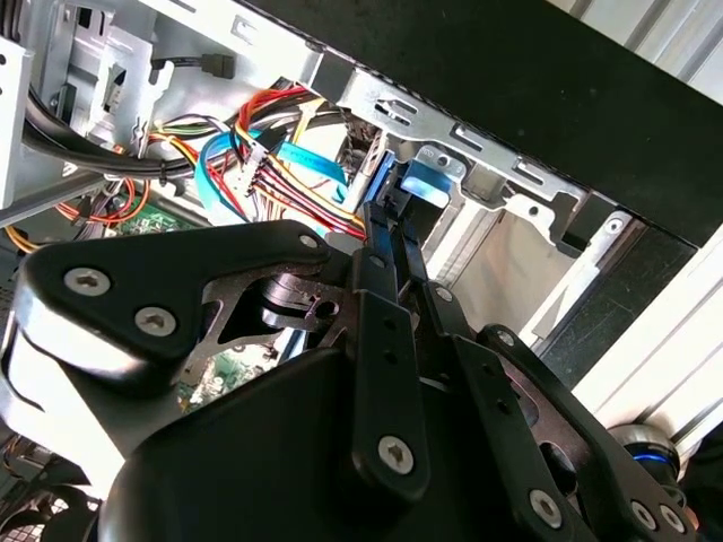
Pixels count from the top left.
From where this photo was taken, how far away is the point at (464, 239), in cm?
32.1 cm
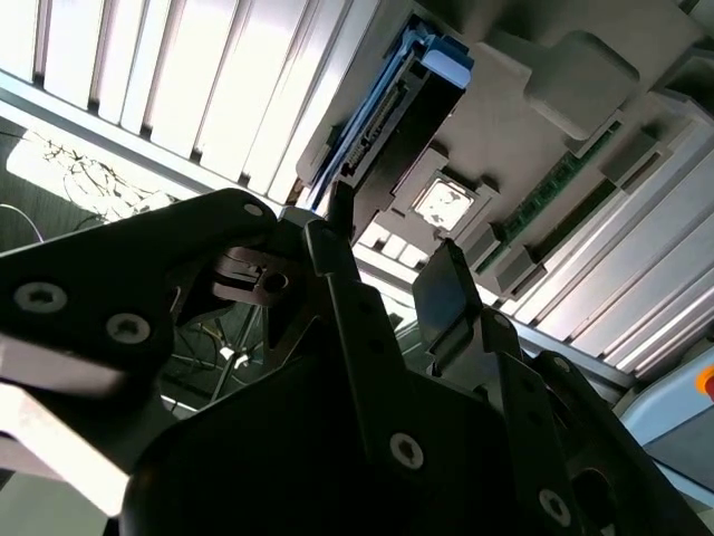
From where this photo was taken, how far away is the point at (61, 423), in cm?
6.2 cm
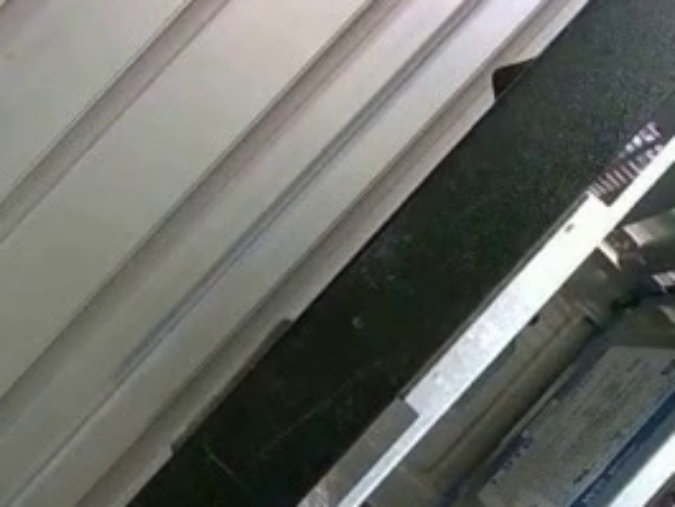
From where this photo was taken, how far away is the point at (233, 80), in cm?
33.4 cm
